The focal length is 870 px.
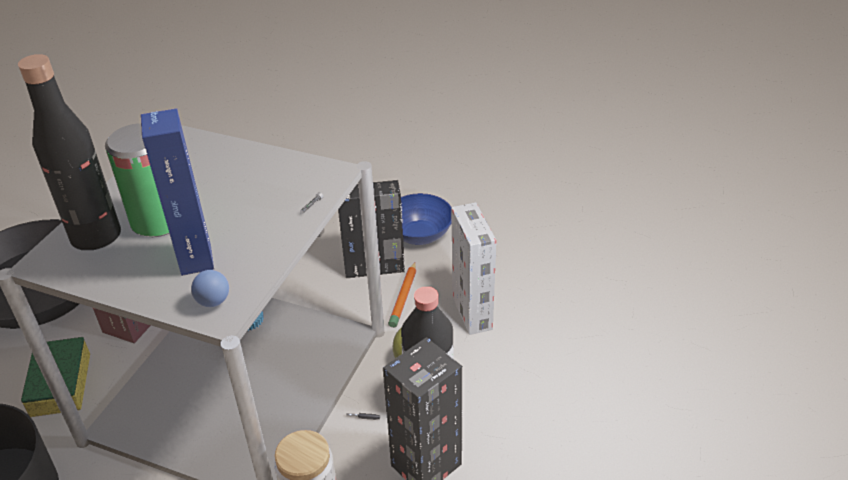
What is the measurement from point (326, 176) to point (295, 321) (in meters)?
0.317

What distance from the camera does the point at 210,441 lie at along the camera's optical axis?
117.2 cm

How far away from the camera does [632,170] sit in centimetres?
163.0

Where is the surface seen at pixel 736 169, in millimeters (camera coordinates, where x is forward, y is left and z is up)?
(1624, -586, 132)

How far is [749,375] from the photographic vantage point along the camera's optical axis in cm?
125.1

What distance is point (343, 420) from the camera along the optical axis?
1208 millimetres

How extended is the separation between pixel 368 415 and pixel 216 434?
20.8 cm

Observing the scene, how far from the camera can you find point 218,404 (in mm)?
1220

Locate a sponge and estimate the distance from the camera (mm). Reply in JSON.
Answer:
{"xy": [71, 370], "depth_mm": 1240}

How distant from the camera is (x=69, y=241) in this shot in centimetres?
101.9

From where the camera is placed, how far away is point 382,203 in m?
1.333

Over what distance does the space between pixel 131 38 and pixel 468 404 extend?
1.352 m

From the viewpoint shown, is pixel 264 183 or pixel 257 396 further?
pixel 257 396

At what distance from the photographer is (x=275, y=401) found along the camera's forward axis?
1221 millimetres

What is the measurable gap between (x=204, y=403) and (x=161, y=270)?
310mm

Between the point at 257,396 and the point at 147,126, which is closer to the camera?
the point at 147,126

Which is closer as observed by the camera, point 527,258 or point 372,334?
point 372,334

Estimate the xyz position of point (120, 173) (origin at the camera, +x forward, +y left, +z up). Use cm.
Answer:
(96.4, 33.8, 7.4)
